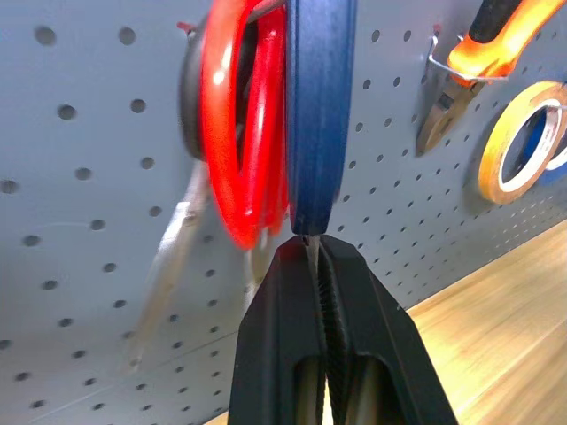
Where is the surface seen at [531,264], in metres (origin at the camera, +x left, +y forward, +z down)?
(-0.314, 0.439, 0.063)

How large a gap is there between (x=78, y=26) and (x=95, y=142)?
0.135 feet

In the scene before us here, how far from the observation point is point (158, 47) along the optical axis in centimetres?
13.0

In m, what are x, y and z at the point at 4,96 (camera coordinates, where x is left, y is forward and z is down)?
(0.094, 0.116, -0.040)

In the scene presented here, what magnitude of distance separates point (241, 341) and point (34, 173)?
0.382 feet

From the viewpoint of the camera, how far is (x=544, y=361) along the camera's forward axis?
0.33 m

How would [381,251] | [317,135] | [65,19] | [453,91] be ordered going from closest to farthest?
[317,135] < [65,19] < [453,91] < [381,251]

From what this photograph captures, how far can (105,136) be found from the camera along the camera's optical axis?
5.41 inches

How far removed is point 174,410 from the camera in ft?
0.84

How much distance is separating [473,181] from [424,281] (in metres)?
0.11

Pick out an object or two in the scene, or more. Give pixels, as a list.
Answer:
- red-looped scissors [230, 134]

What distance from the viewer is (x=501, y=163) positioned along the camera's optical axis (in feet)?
0.93

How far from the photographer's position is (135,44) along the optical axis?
0.417 ft

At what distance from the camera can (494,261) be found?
1.440 feet

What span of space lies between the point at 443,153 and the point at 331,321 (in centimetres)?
22.6

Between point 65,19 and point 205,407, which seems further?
point 205,407

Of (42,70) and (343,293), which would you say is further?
(42,70)

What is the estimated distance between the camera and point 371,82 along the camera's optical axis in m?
0.19
